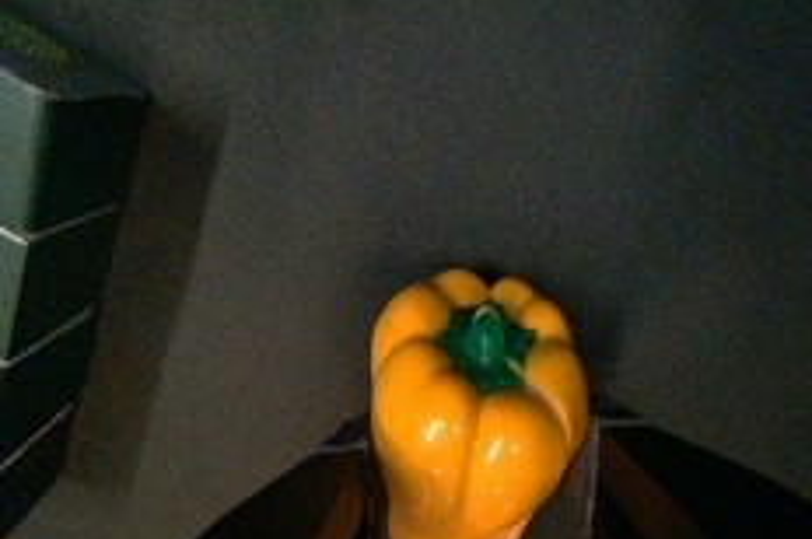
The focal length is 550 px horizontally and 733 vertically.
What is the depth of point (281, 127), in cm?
12.9
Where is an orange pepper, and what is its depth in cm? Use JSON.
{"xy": [481, 411], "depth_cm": 10.6}
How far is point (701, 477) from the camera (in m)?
0.094
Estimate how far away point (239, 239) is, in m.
0.136
